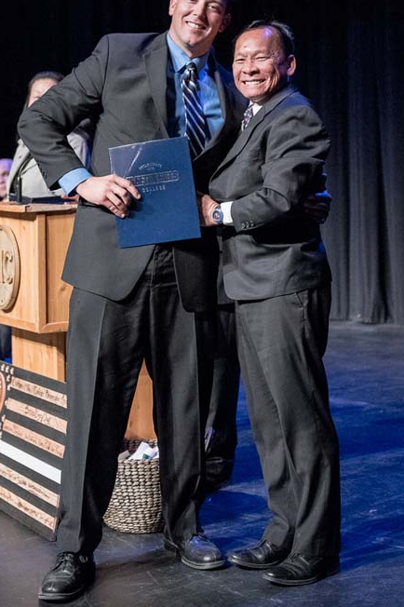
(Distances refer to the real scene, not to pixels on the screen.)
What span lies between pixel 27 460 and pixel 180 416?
0.73 m

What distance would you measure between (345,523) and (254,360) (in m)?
0.77

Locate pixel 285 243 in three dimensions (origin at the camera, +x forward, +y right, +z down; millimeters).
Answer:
(2638, 223, -161)

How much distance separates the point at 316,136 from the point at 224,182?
273mm

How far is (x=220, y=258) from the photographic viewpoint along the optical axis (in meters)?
2.87

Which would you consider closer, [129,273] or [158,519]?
[129,273]

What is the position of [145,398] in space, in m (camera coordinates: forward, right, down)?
(3.56, -0.20, 0.34)

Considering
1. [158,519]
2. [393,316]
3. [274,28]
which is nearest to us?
[274,28]

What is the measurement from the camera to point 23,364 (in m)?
3.64

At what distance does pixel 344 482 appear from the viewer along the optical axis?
3660 mm

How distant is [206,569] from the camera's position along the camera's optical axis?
2.79 m

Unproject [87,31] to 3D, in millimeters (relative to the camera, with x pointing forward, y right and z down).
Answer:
(8256, -958, -2287)

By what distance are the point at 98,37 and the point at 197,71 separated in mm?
6006

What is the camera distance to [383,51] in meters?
7.35

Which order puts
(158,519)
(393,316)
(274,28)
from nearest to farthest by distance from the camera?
(274,28) → (158,519) → (393,316)

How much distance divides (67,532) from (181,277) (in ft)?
2.49

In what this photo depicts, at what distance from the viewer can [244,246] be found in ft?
8.78

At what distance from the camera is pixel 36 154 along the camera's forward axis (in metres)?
2.67

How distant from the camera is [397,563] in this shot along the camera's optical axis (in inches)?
111

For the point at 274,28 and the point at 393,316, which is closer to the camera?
the point at 274,28

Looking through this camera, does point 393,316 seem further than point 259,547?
Yes

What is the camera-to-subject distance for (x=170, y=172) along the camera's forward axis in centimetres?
254

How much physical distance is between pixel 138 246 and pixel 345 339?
180 inches
